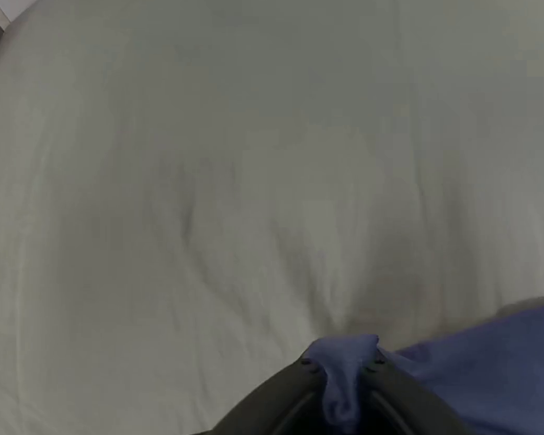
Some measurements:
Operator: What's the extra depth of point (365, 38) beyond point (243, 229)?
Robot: 2.8 cm
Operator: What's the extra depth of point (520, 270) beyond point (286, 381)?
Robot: 2.8 cm
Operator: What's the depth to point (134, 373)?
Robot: 13.7 cm
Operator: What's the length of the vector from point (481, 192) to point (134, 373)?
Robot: 20.8 cm
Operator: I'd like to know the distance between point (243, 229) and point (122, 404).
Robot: 12.0 cm
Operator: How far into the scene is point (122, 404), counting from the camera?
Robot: 13.2 cm
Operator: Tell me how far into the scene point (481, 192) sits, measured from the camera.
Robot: 12.8 cm
